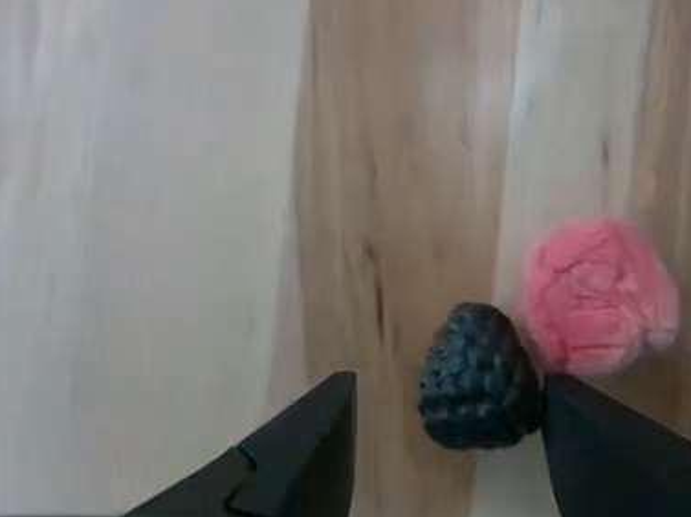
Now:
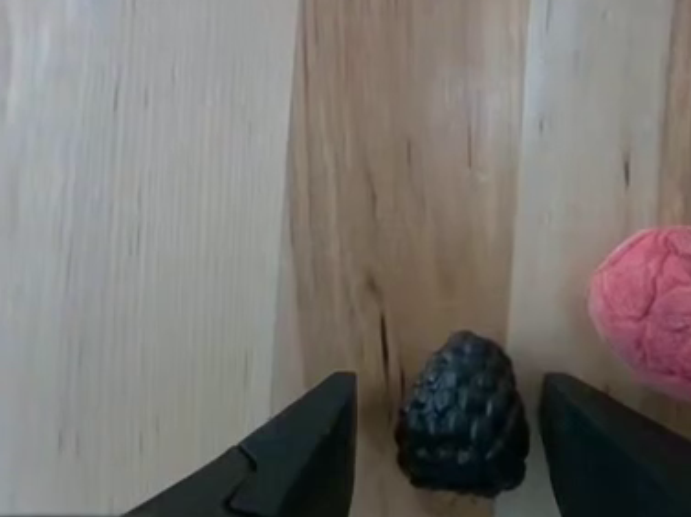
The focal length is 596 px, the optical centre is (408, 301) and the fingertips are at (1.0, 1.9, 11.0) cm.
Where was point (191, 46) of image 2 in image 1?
[208, 30]
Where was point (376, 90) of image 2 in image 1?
[379, 74]
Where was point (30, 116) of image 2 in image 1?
[55, 85]
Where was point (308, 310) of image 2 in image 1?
[310, 274]
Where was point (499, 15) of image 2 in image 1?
[494, 8]
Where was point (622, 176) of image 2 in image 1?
[601, 158]
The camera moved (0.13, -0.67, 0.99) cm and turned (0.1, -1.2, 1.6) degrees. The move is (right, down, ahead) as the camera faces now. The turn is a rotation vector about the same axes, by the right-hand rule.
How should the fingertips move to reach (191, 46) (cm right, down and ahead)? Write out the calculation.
In image 1: (208, 30)
Lens distortion: small
Without the rotation = (208, 30) rotated by (-0.1, 1.2, -1.6) degrees = (215, 39)
Shift in x = 215 - 191 = 24 px
Pixels from centre = 215 - 408 = -193 px
Depth = (focal length * move right - pixels from centre * move ahead) / shift = (596 * 0.13 - (-193) * 0.99) / 24 = (77.48 - (-191.07)) / 24 = 268.55 / 24 = 11.2 cm
Right of the camera = (x - centre x) * depth / focal length = (191 - 408) * 11.2 / 596 = -4.1 cm
Down from the camera = (y - centre y) * depth / focal length = (46 - 301) * 11.2 / 596 = -4.8 cm
From the fingertips = (right, down, depth) - fingertips = (-4.1, -4.8, 11.2) - (1.0, 1.9, 11.0) = (-5.1, -6.7, 0.2) cm
Between the fingers? no
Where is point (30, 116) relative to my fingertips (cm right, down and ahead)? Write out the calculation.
In image 1: (55, 85)
Lens distortion: small
Without the rotation = (55, 85) rotated by (-0.1, 1.2, -1.6) degrees = (66, 98)
Shift in x = 66 - 30 = 36 px
Pixels from centre = 66 - 408 = -342 px
Depth = (focal length * move right - pixels from centre * move ahead) / shift = (596 * 0.13 - (-342) * 0.99) / 36 = (77.48 - (-338.58)) / 36 = 416.06 / 36 = 11.6 cm
Right of the camera ~ -7.5 cm
Down from the camera ~ -3.7 cm
From the fingertips = (right, down, depth) - fingertips = (-7.5, -3.7, 11.6) - (1.0, 1.9, 11.0) = (-8.5, -5.6, 0.6) cm
Between the fingers? no
